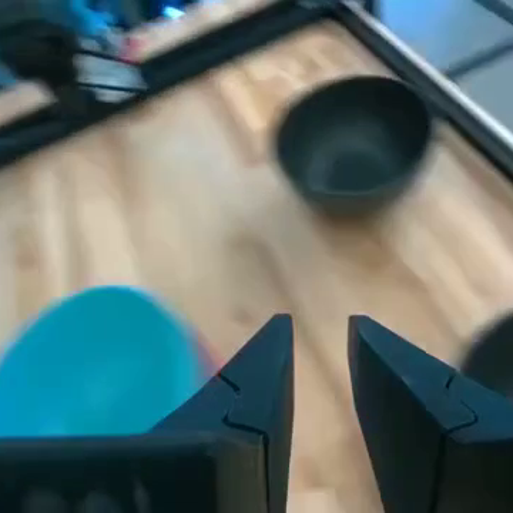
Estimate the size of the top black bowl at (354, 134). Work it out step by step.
Physical size ~ 13.9 cm
Edges: (293, 185), (421, 99)
Size in the image = sqrt((421 - 293)**2 + (185 - 99)**2) = 154 px
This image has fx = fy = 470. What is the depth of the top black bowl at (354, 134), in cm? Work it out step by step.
Distance from the camera = focal length * physical size / size in the image = 470 * 13.9 / 154 = 42.4 cm
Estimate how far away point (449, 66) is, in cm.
179.4
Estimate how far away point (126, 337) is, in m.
0.30
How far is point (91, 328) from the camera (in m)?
0.31
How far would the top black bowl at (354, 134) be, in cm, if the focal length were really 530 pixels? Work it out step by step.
Distance from the camera = focal length * physical size / size in the image = 530 * 13.9 / 154 = 47.8 cm
